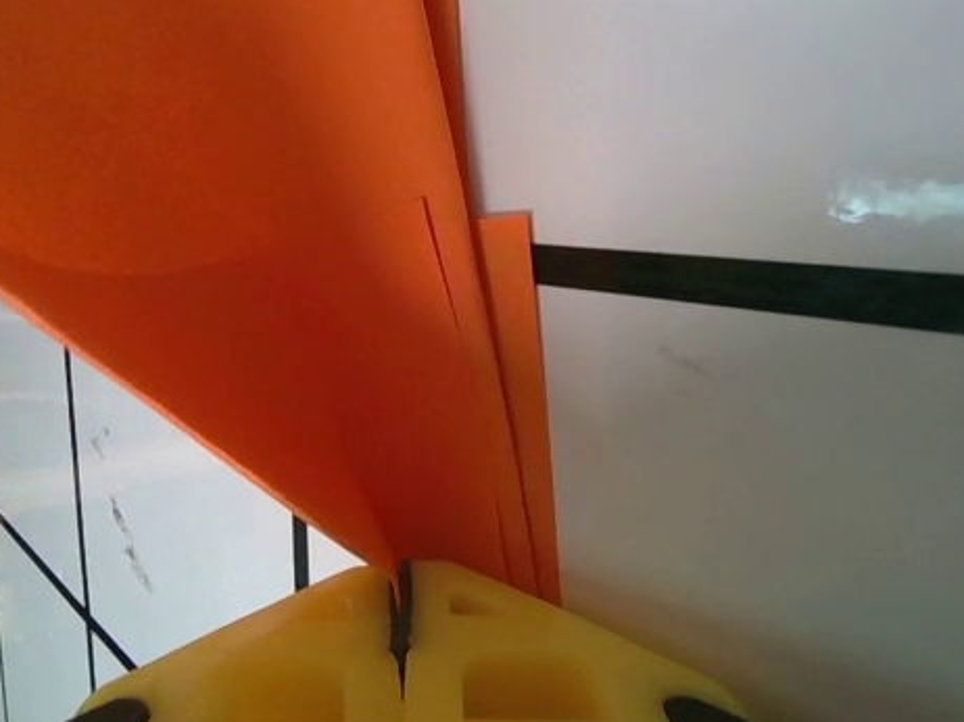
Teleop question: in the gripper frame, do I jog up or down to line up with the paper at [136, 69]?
up
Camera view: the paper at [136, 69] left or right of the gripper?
left
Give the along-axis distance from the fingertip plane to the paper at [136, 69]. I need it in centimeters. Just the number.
2.4
